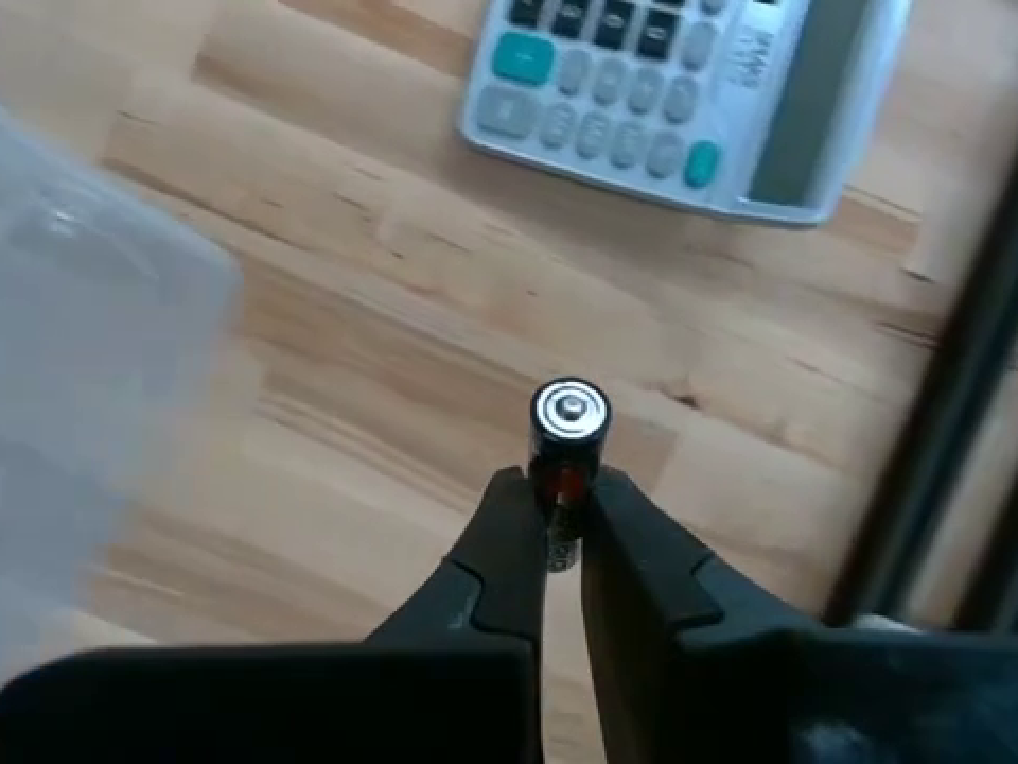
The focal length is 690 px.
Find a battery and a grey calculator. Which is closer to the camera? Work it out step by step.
Battery: at (569, 410), depth ≈ 9.6 cm
Grey calculator: at (690, 102), depth ≈ 25.9 cm
Depths: 9.6 < 25.9
Closer to the camera: battery
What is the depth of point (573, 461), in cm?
9.6
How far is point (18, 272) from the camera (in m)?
0.281
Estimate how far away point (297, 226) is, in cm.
28.3
